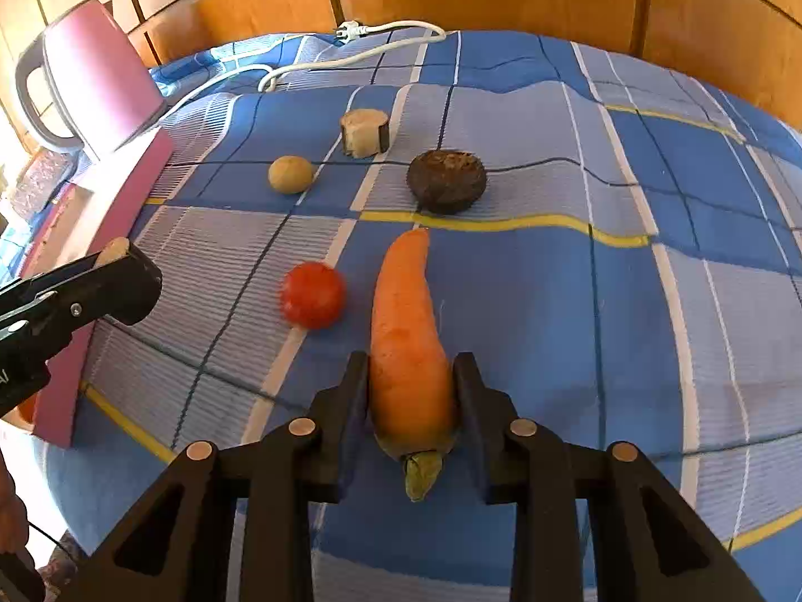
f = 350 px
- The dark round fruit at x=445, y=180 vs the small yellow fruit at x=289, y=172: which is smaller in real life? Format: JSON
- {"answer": "small yellow fruit"}
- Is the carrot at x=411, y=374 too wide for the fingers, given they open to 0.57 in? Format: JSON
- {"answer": true}
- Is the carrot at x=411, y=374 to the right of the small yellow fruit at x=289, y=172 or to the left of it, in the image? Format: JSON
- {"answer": "right"}
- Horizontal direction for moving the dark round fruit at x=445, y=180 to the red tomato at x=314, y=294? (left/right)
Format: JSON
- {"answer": "left"}
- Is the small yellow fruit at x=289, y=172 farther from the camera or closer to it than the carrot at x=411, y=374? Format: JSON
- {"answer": "farther"}
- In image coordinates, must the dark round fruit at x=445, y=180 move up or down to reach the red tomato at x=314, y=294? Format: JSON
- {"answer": "down"}
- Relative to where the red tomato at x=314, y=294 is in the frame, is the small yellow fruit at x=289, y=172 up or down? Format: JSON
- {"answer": "up"}
